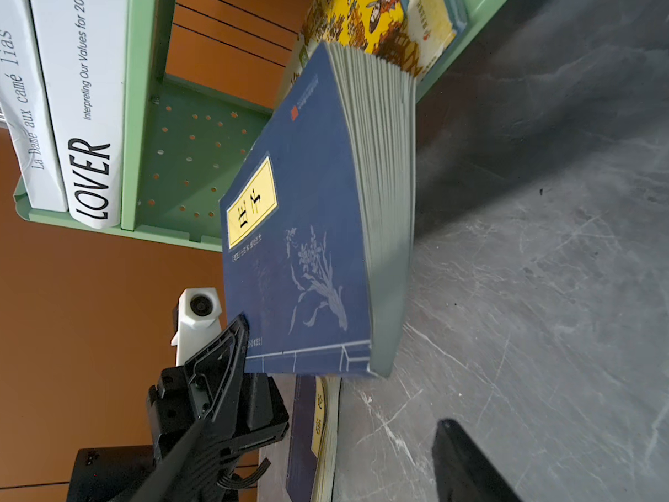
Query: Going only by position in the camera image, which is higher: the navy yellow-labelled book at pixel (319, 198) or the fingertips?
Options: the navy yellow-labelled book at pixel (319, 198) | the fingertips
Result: the navy yellow-labelled book at pixel (319, 198)
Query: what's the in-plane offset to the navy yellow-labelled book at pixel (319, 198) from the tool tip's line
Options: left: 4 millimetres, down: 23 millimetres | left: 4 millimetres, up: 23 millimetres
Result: left: 4 millimetres, up: 23 millimetres
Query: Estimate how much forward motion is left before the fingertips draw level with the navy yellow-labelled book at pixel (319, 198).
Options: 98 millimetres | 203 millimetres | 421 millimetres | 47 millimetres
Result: 98 millimetres
